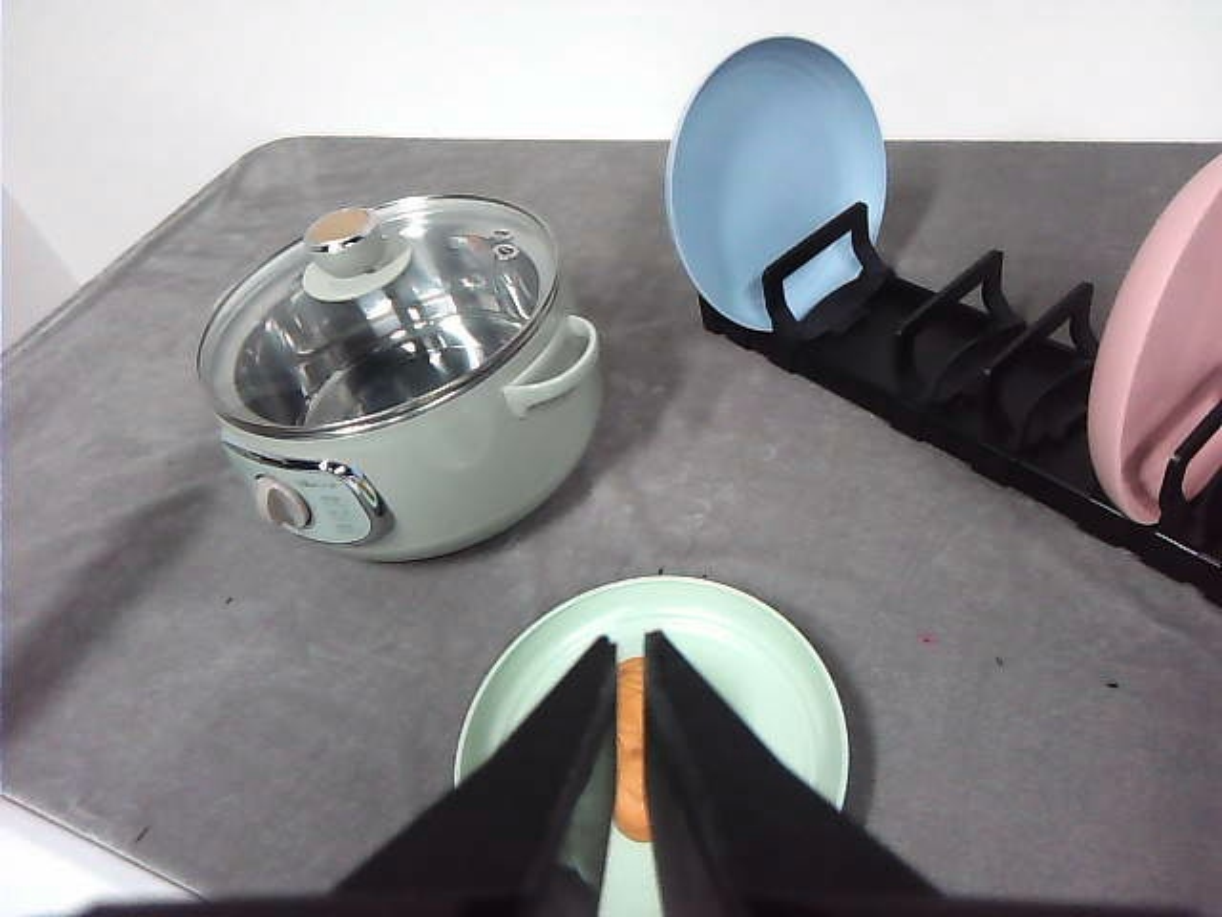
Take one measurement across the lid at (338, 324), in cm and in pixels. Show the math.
Actual size ≈ 23.6 cm
Endpoints: (201, 374), (555, 246)
Size in the image = √((555 - 201)² + (374 - 246)²) = 376 px
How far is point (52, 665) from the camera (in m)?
0.582
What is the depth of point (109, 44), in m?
1.124
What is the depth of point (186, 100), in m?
1.149
